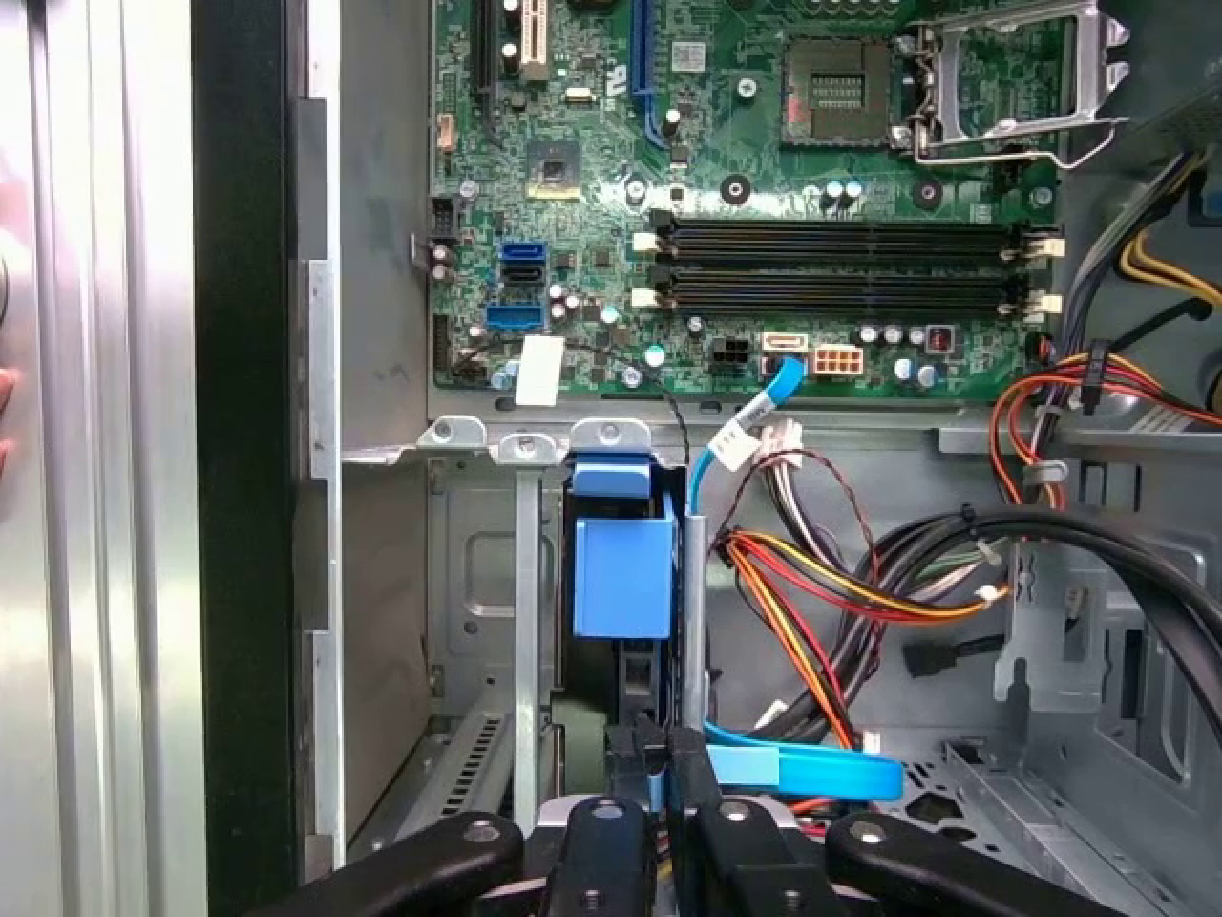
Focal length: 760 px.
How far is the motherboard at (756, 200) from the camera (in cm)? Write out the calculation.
Physical size ~ 24.4 cm
Edges: (432, 200), (1056, 200)
Apparent size = 1056 - 432 = 624 px
Distance from the camera = focal length * physical size / apparent size = 760 * 24.4 / 624 = 29.7 cm
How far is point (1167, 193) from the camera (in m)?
0.276
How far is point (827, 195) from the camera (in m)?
0.291
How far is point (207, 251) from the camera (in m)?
0.148
